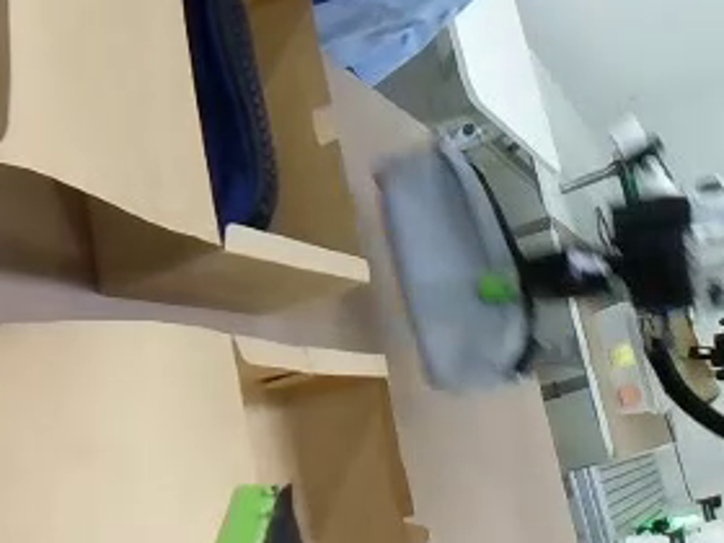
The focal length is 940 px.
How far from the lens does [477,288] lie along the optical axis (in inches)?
30.13

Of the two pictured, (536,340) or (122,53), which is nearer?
(122,53)

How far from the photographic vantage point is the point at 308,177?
2.221 ft

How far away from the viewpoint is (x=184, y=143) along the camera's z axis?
1.562ft

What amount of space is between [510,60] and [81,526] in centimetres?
154.5

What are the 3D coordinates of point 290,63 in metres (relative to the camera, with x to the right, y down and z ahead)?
(-0.056, -0.155, 0.692)

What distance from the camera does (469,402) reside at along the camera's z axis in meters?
0.99

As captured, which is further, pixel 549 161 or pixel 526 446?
pixel 549 161

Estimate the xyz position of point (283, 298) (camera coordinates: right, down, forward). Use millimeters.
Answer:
(-53, 18, 626)

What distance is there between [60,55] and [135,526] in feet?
0.62

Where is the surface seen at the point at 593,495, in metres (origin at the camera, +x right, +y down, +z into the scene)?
(0.528, 0.526, 2.097)

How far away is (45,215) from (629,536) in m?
1.90

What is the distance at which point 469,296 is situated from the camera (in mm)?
766

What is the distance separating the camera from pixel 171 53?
486 millimetres

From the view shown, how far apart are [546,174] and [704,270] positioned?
4.779ft

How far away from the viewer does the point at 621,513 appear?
215.6cm

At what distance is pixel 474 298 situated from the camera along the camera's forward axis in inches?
30.12

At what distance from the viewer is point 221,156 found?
22.16 inches

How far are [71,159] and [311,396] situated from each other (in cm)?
32.5

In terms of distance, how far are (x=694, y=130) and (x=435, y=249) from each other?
124.43 inches

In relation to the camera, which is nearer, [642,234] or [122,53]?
[122,53]

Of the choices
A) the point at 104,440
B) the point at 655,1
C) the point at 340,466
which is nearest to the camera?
the point at 104,440

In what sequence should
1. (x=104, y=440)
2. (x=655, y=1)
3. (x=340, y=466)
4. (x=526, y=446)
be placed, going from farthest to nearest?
(x=655, y=1)
(x=526, y=446)
(x=340, y=466)
(x=104, y=440)
